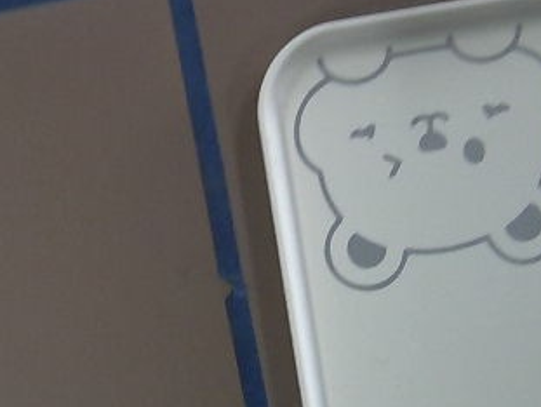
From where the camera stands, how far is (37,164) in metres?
0.340

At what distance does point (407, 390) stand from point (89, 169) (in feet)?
0.544

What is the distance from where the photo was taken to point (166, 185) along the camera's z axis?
1.131ft

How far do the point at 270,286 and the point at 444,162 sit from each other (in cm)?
9.0

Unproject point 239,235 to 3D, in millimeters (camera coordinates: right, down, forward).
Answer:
(-14, 14, 347)

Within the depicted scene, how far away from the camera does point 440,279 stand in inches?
13.87

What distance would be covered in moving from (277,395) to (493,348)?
0.309 ft

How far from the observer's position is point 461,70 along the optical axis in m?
0.351

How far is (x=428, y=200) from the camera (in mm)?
351

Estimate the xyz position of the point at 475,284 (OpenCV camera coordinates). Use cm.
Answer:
(8.7, 3.5, 35.4)

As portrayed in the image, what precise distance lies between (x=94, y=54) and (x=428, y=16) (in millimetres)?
141

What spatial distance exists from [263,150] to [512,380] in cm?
14.5

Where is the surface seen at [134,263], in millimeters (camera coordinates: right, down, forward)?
(-58, 26, 344)

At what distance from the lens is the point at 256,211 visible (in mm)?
348

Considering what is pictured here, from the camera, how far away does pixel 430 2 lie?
1.153 ft

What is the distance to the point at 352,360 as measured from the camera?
350 mm

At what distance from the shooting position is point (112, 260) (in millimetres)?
344

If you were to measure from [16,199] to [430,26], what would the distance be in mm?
190
